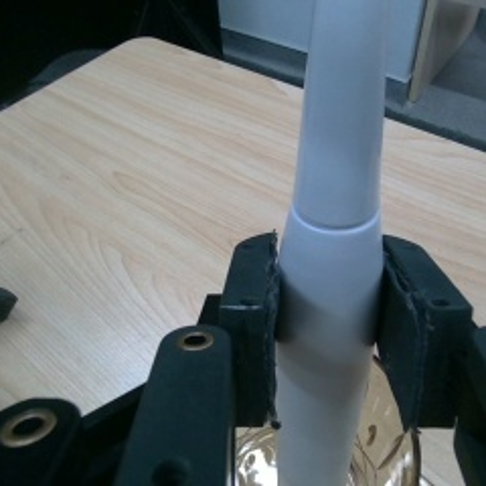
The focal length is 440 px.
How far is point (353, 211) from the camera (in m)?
0.081
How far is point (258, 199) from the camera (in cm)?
32.9
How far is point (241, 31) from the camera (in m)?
1.570
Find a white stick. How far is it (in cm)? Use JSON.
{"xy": [331, 260], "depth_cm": 8.4}
